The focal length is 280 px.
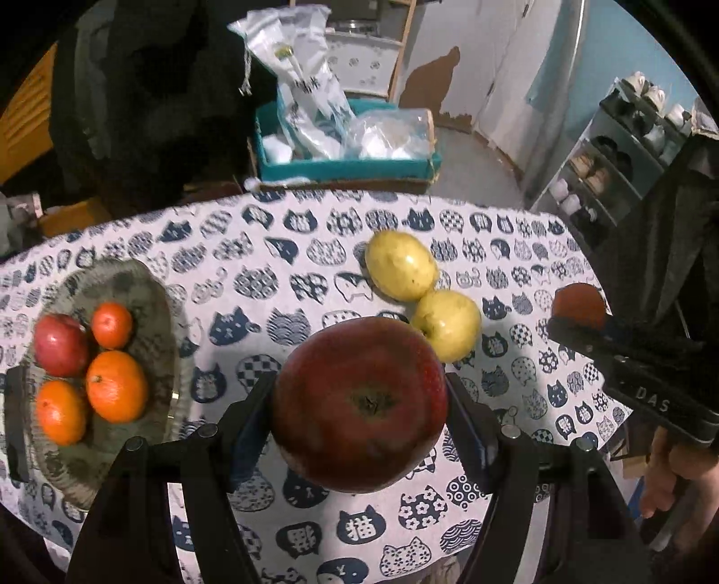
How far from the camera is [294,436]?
0.078 meters

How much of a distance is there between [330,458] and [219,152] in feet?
2.236

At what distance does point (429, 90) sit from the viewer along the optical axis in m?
1.254

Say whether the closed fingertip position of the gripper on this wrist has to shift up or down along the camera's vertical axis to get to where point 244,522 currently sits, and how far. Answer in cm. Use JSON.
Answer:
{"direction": "down", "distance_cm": 12.7}

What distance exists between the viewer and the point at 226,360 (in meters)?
0.205

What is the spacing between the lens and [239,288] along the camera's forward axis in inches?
9.25

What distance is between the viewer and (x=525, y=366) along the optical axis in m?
0.288

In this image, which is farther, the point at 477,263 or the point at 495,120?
the point at 495,120

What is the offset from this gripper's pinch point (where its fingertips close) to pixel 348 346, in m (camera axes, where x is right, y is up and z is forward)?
(-0.003, 0.020, -0.040)

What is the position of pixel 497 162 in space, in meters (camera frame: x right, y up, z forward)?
(0.870, 0.872, 1.396)

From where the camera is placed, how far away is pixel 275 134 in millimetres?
486

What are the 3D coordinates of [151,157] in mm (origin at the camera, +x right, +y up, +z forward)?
(-392, 278, 360)

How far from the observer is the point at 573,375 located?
0.289 m

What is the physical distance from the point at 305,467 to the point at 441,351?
0.176m

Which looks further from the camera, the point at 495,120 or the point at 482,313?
the point at 495,120

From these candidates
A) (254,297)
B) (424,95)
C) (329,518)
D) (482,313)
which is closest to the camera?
(329,518)

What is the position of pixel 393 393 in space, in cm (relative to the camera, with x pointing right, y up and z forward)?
(1.1, -2.7, 8.0)

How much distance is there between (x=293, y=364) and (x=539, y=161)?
1.615 metres

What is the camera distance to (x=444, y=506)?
178mm

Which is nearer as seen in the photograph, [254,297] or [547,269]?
[254,297]

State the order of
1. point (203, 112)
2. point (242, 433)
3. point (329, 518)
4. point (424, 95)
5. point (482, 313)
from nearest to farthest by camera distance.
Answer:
point (242, 433) < point (329, 518) < point (482, 313) < point (203, 112) < point (424, 95)

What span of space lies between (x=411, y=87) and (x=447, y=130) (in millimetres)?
393

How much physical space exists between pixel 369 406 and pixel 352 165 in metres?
0.445

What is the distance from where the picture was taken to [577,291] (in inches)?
5.61

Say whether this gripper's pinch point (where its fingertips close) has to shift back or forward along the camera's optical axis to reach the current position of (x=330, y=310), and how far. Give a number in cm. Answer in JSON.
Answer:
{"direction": "forward", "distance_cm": 13.6}

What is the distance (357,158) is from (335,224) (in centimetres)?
23.6

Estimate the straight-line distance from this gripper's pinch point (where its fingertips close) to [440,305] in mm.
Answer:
128
